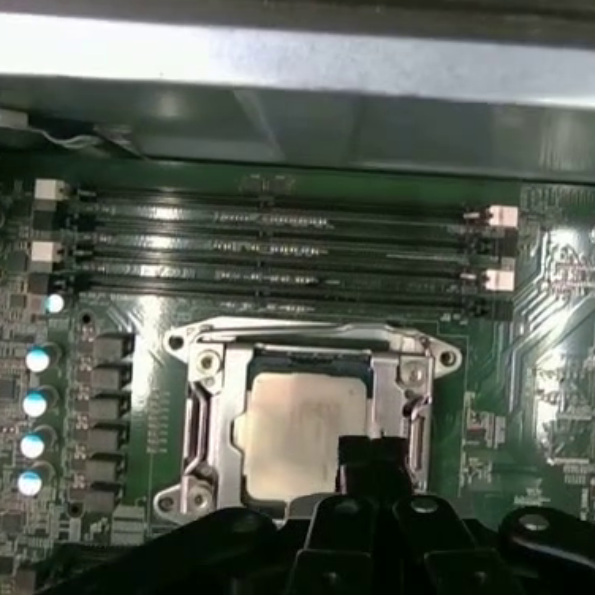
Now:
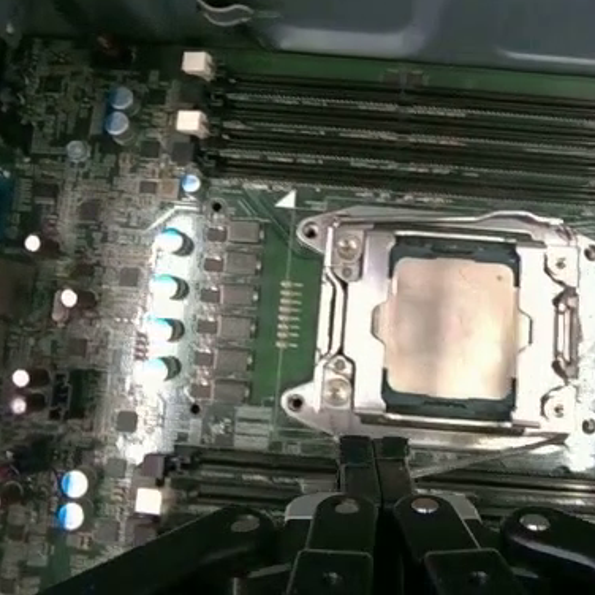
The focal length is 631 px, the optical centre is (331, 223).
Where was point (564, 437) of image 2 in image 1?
hidden
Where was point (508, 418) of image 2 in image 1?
hidden
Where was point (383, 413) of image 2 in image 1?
hidden
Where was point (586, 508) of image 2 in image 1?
out of view
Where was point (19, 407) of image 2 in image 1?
out of view
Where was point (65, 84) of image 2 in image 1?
out of view
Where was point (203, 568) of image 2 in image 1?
on the gripper
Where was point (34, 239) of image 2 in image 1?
out of view
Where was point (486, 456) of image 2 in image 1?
hidden
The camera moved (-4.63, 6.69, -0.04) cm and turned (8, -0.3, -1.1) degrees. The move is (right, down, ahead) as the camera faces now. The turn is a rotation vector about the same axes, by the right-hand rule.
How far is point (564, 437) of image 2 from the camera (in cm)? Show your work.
Same point in image 1: hidden, so can't triangulate
Depth by eye ≈ 19.7 cm
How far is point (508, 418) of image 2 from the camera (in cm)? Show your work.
Same point in image 1: hidden, so can't triangulate
Depth by eye ≈ 19.6 cm
